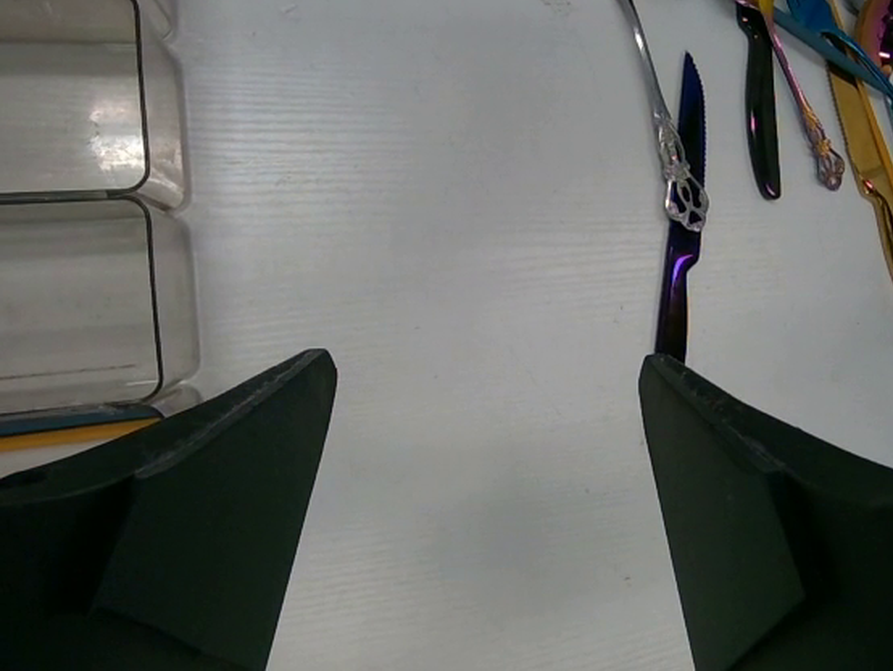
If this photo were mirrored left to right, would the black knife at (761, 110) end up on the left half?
yes

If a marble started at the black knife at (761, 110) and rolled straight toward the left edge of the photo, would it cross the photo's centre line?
yes

